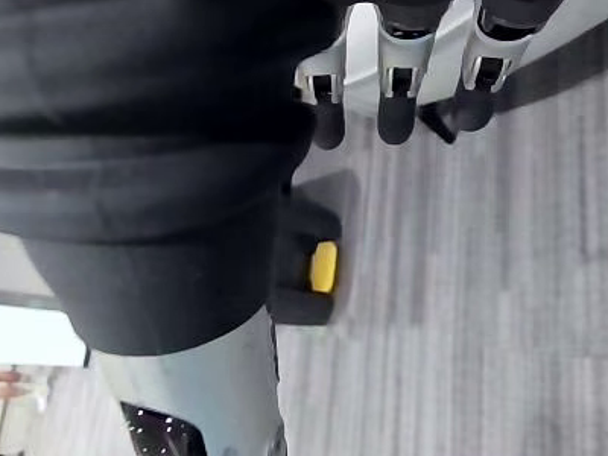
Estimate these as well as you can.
camera-to-point (178, 151) distance: 5.4 cm
depth to point (269, 205): 7.2 cm
depth excess of point (280, 446) over point (251, 253): 4.1 cm
depth at point (81, 300): 6.6 cm
point (318, 274) camera distance: 112.7 cm
estimated depth of point (95, 291): 6.5 cm
